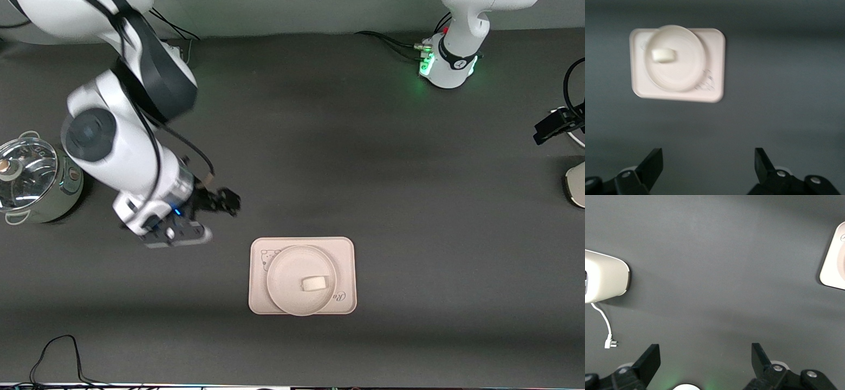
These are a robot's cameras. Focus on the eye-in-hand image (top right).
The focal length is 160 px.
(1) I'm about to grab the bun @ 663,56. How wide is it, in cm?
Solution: roughly 4.4 centimeters
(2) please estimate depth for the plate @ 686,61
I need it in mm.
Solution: roughly 500 millimeters
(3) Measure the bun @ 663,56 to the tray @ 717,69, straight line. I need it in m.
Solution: roughly 0.172 meters
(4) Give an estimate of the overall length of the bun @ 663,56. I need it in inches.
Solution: roughly 2.9 inches
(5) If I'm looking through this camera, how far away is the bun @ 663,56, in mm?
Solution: roughly 484 millimeters
